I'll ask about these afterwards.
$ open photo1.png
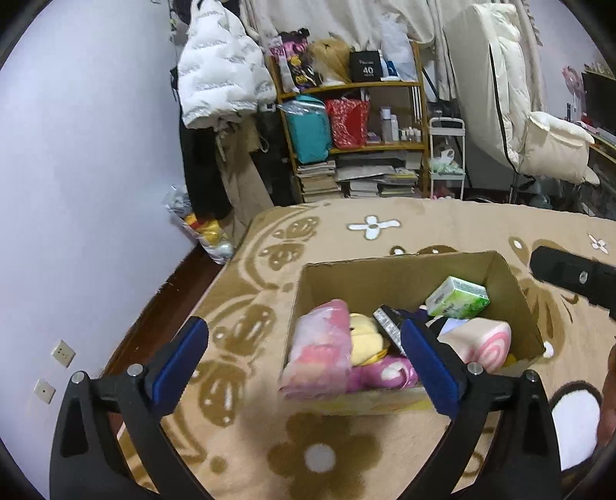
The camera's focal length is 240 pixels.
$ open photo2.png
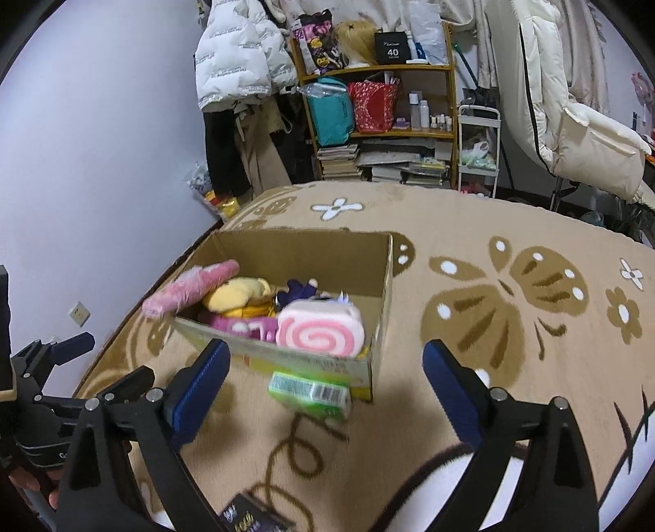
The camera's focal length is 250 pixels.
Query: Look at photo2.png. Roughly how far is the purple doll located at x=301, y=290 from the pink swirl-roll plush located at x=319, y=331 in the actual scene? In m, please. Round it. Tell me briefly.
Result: About 0.11 metres, straight-line.
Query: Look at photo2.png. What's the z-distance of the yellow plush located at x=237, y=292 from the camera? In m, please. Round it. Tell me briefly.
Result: 0.28 metres or so.
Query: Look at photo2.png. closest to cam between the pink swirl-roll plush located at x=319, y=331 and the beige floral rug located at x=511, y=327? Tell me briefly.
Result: The pink swirl-roll plush, it seems.
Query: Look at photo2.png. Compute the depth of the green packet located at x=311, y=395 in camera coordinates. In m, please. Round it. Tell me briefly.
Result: 0.21 metres from the camera.
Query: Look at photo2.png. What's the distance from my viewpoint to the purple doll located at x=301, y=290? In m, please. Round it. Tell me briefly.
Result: Around 0.32 metres.
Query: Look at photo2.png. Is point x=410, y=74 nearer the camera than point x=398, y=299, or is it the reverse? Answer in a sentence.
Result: That would be point x=398, y=299.
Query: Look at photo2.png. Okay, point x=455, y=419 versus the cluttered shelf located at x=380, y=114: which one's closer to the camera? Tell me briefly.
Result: Point x=455, y=419, it seems.
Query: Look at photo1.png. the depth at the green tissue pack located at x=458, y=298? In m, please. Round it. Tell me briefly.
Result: 0.23 metres, roughly.
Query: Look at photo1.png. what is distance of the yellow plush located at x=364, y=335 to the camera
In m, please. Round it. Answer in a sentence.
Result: It's roughly 0.21 metres from the lens.
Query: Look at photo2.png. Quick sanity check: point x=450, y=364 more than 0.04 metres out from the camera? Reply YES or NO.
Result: YES.
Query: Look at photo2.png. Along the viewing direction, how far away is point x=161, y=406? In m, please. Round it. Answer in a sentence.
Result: It's roughly 0.06 metres from the lens.
